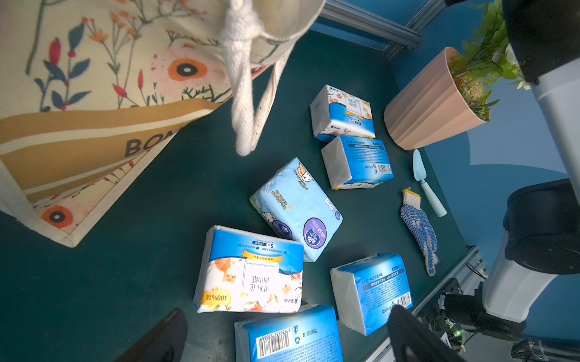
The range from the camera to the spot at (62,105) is 11 cm.
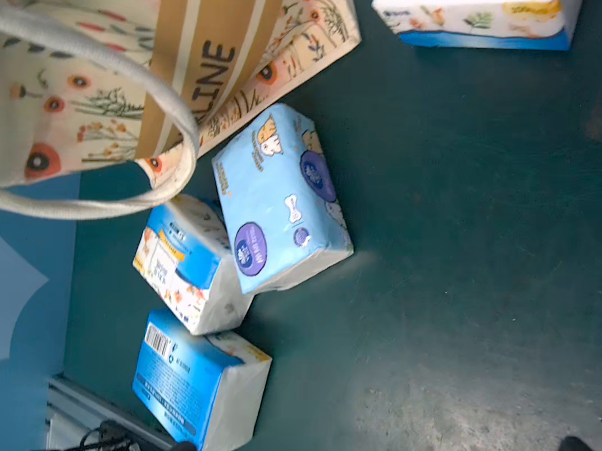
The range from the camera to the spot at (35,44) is 28 cm.
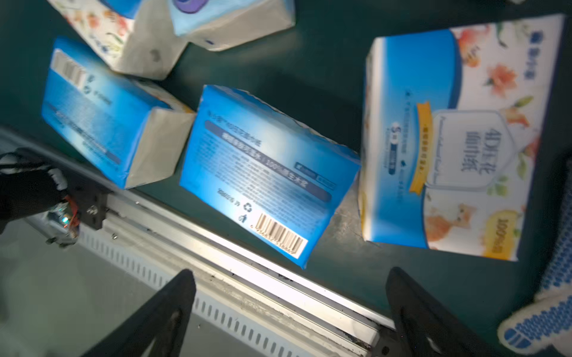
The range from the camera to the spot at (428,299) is 7 cm.
